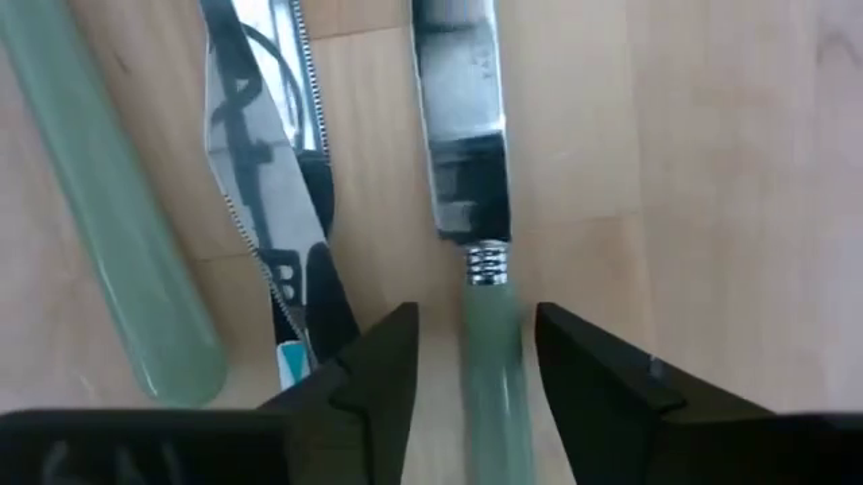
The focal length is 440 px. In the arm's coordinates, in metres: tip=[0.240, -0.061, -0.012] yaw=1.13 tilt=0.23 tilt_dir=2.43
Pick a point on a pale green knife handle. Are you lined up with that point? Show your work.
Pale green knife handle: at (488, 372)
Where the gripper would land: (475, 318)
Offset right in the picture ≈ 0.004 m
Offset up in the picture ≈ -0.013 m
Picture right, in the arm's axes = (cos(yaw), sin(yaw)) = (cos(1.13), sin(1.13)) = (0.427, 0.904)
Picture up, in the arm's axes = (-sin(yaw), cos(yaw)) = (-0.904, 0.427)
Move = offset right * picture right + offset up * picture up = 0.004 * (0.427, 0.904) + (-0.013) * (-0.904, 0.427) = (0.013, -0.002) m
Goal = tip + move = (0.240, -0.061) + (0.013, -0.002) = (0.253, -0.063) m
Length of the move = sqrt(0.013^2 + (-0.002)^2) = 0.013 m
Lined up (within 0.02 m)? 0.013 < 0.02, so yes
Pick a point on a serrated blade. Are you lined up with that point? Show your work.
Serrated blade: at (258, 174)
Where the gripper would land: (475, 318)
Offset right in the picture ≈ -0.050 m
Offset up in the picture ≈ 0.035 m
Picture right, in the arm's axes = (cos(yaw), sin(yaw)) = (cos(1.13), sin(1.13)) = (0.427, 0.904)
Picture up, in the arm's axes = (-sin(yaw), cos(yaw)) = (-0.904, 0.427)
Move = offset right * picture right + offset up * picture up = -0.050 * (0.427, 0.904) + 0.035 * (-0.904, 0.427) = (-0.053, -0.030) m
Goal = tip + move = (0.240, -0.061) + (-0.053, -0.030) = (0.187, -0.091) m
Length of the move = sqrt((-0.053)^2 + (-0.030)^2) = 0.061 m
Lined up (within 0.02 m)? 0.061 >= 0.02, so no
